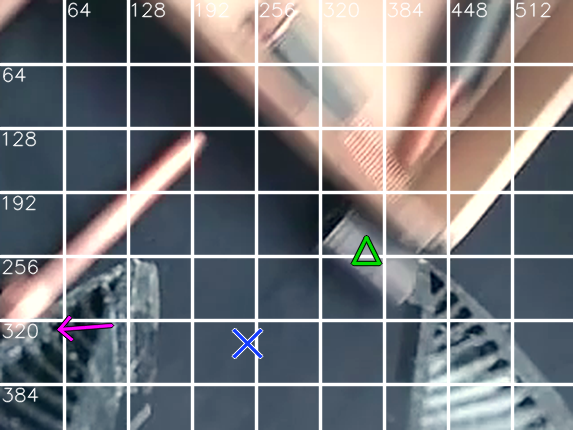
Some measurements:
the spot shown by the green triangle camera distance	25.9 cm.
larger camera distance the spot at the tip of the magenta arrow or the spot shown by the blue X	The spot shown by the blue X.
